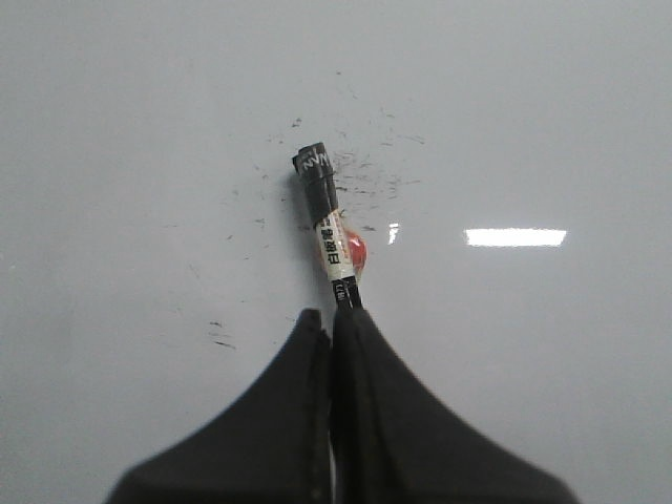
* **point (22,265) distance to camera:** 12.4 inches
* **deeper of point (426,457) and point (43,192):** point (43,192)
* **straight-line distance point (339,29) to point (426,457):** 11.9 inches
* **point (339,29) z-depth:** 12.7 inches
